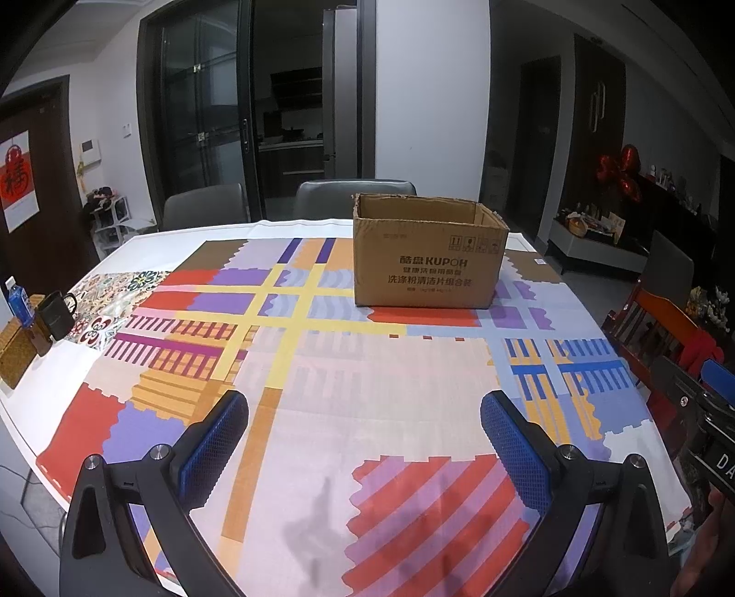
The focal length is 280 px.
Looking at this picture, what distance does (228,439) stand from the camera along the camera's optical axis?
3.44 inches

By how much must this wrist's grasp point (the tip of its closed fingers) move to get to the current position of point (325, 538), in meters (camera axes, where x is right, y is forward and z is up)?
(-0.035, 0.068, -0.175)

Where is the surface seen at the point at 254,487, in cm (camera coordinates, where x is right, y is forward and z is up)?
(-11.2, 23.4, -18.0)

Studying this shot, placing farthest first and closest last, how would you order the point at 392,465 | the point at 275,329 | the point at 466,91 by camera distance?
the point at 466,91
the point at 275,329
the point at 392,465

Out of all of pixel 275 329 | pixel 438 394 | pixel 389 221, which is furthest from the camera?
pixel 275 329

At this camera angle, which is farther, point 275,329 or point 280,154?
point 280,154

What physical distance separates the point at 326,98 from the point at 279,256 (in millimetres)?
1359

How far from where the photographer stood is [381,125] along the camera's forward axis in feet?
4.037

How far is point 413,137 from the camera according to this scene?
125.6 cm

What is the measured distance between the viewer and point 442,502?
225 millimetres

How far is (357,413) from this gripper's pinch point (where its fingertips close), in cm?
20.1

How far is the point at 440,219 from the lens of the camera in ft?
1.678

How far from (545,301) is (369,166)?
1220 millimetres

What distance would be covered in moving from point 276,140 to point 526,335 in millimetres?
3929

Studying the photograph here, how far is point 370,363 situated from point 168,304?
1.418 feet

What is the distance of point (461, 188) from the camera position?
1410 mm

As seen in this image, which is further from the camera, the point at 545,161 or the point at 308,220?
the point at 545,161

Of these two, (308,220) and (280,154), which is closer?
(308,220)

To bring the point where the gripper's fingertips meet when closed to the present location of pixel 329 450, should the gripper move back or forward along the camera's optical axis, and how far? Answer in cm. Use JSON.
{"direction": "forward", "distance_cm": 14.5}

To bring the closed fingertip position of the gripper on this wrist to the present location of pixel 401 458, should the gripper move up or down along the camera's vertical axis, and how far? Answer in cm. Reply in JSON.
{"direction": "down", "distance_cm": 12.0}

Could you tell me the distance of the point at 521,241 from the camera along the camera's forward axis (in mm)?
735

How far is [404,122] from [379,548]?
1.580m

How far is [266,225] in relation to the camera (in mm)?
798

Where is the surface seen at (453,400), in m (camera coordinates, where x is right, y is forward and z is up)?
(0.111, 0.326, -0.109)

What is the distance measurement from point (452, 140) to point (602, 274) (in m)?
2.187

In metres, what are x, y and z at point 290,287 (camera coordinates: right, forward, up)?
(-0.138, 0.518, 0.046)

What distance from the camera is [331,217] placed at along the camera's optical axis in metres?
0.826
